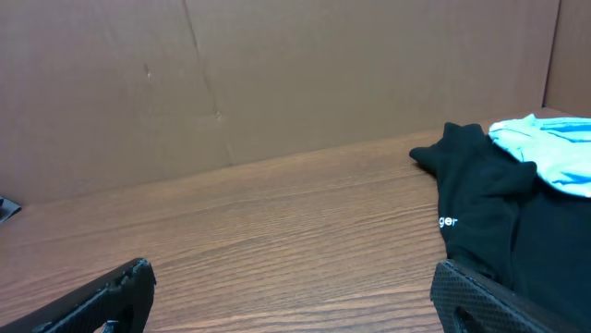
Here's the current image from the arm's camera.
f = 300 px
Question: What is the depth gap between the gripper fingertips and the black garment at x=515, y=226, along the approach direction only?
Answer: 19.0 cm

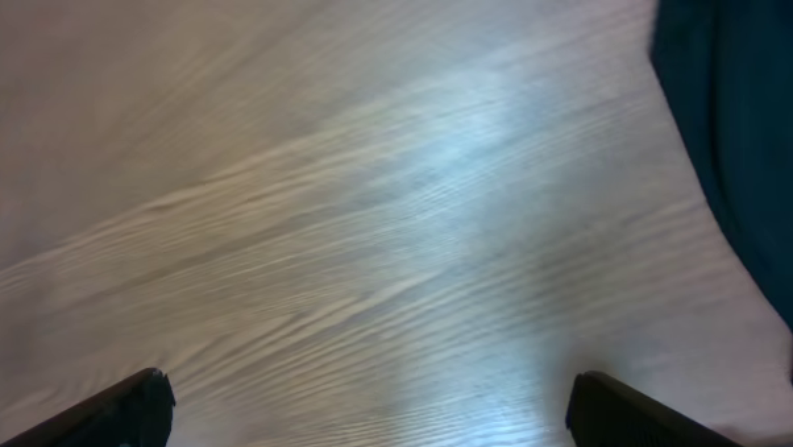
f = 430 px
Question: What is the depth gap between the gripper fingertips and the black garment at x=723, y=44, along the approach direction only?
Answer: 25.5 cm

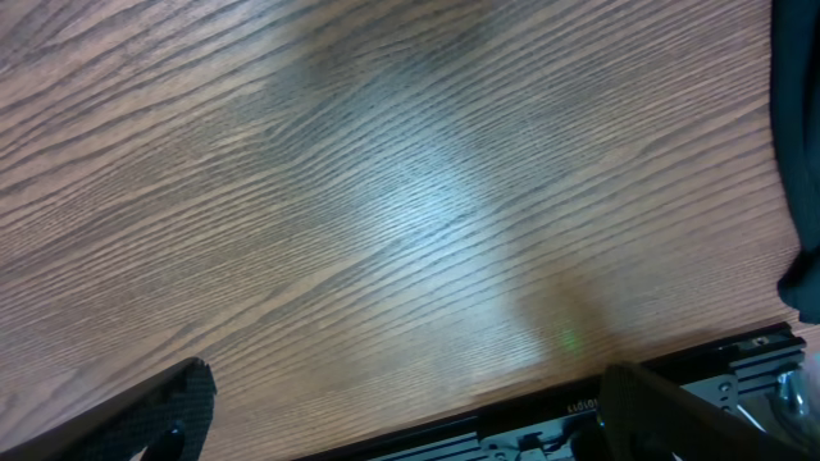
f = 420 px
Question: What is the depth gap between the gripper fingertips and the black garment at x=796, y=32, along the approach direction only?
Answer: 12.5 cm

